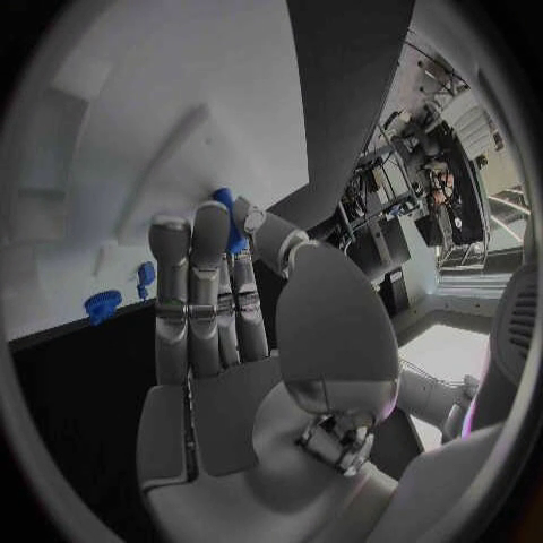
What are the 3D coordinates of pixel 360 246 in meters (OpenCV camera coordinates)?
(0.742, -0.153, 1.070)

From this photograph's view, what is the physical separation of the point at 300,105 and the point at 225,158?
0.195ft

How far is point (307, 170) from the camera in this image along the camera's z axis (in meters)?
0.163

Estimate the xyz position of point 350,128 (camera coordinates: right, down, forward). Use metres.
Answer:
(0.085, -0.117, 0.116)

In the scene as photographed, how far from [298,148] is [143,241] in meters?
0.160

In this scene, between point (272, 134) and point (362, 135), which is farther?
point (362, 135)

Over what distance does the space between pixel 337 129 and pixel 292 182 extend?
0.075 meters

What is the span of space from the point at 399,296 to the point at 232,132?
3.884 m

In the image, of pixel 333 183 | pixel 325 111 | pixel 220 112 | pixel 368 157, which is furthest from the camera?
pixel 368 157

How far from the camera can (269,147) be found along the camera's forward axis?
10.5 cm

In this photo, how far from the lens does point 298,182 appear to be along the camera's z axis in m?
0.183

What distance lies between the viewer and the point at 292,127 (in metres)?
0.094

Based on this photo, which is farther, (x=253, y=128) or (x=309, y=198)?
(x=309, y=198)

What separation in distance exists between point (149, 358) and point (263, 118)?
0.771m

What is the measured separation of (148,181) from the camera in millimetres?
69

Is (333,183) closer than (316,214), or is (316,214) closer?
(333,183)

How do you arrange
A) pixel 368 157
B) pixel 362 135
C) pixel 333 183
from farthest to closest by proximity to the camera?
pixel 368 157, pixel 333 183, pixel 362 135

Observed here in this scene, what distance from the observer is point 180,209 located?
0.358ft

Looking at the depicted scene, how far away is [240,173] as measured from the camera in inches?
4.47

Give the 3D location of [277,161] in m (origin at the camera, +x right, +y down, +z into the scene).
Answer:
(0.009, -0.080, 0.125)

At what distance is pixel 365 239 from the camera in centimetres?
105.0

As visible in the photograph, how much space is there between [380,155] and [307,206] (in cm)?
113.6

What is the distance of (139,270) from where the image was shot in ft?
0.461
